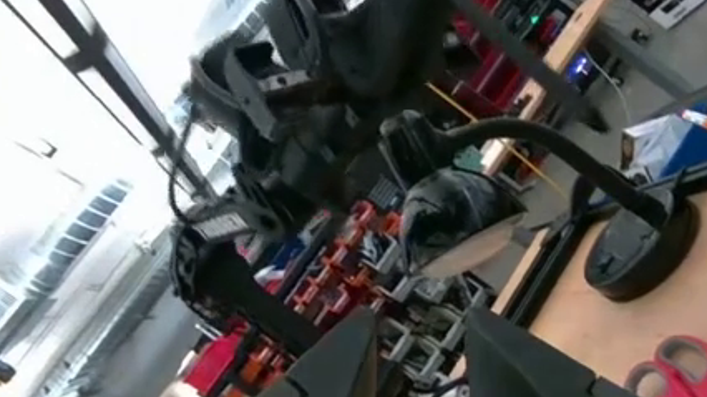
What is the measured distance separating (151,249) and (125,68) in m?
2.26

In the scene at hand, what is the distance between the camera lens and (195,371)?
2.67m

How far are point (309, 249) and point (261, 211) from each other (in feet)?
6.25

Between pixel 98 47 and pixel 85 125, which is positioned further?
pixel 85 125

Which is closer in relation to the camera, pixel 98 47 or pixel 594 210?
pixel 594 210

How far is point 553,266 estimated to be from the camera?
717mm

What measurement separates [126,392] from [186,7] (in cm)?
301.4

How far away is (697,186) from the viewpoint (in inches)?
20.81

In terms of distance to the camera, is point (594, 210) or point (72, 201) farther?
point (72, 201)

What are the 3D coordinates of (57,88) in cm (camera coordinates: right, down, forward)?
(-178.4, -65.5, 331.8)

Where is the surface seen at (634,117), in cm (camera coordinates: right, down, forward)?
(171.2, -49.3, 326.0)

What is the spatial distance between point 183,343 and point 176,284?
4089 mm

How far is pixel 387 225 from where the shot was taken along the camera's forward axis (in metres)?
2.38

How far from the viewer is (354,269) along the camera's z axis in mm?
2329

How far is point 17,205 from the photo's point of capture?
3578mm

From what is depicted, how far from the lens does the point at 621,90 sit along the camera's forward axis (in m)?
3.71

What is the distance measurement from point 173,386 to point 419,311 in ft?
9.44

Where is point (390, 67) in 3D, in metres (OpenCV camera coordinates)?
(0.022, -0.075, 0.315)

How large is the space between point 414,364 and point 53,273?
294.0 cm

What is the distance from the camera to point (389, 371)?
2.187 ft

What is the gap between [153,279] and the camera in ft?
14.46

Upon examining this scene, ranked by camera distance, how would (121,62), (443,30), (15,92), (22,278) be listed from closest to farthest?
(443,30)
(121,62)
(15,92)
(22,278)

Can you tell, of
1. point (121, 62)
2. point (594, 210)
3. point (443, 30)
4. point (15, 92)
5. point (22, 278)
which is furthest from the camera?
point (22, 278)
